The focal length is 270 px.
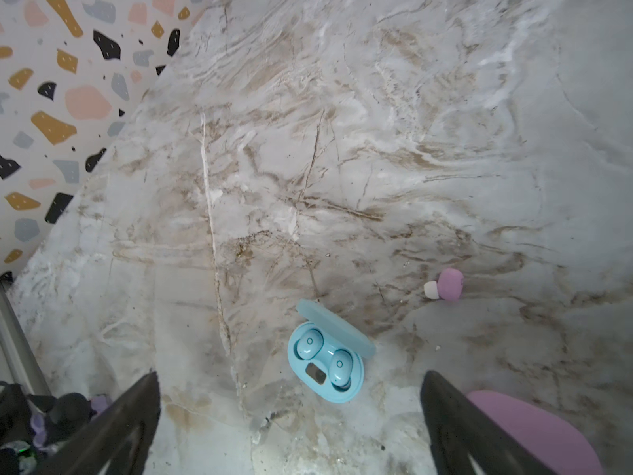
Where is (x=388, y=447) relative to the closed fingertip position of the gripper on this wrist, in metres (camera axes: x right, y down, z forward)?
(0.058, 0.082, 0.091)

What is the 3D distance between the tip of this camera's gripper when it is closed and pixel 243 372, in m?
0.155

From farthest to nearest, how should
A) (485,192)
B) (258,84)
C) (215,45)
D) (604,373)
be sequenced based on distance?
1. (215,45)
2. (258,84)
3. (485,192)
4. (604,373)

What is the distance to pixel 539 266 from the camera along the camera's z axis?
0.198 metres

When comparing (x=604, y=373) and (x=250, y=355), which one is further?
(x=250, y=355)

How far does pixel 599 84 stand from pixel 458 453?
0.281 metres

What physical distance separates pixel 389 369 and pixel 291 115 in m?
0.259

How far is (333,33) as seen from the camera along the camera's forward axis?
0.330m

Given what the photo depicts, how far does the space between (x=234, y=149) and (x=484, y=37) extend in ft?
0.899

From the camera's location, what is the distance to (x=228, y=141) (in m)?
0.323

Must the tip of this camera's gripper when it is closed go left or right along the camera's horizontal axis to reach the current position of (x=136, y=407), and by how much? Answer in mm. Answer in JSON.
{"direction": "left", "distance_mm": 44}

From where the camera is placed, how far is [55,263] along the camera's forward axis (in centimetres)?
34.6

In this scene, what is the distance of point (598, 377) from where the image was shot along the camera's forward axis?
173 millimetres

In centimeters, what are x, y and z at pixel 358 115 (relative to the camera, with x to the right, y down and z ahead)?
(4.2, -11.8, 28.0)

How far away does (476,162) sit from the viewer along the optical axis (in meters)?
0.232

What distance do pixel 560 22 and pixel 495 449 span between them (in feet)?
1.096

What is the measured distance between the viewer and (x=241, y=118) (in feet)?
1.081

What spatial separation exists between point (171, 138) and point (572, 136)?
42.5 centimetres

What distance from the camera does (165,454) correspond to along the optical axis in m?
0.221

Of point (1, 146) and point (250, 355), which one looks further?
point (1, 146)

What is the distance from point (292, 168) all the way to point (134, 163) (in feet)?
0.844

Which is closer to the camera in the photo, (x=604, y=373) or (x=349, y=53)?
(x=604, y=373)

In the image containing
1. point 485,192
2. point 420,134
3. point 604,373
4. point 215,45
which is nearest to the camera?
point 604,373

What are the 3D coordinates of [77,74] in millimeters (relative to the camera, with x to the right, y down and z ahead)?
(-381, -243, 384)

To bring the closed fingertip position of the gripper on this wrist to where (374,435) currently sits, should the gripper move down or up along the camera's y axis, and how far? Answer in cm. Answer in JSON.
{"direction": "down", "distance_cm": 7.8}

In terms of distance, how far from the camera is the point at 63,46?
36.1 centimetres

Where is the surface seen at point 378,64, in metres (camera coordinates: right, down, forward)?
(0.065, -0.175, 0.295)
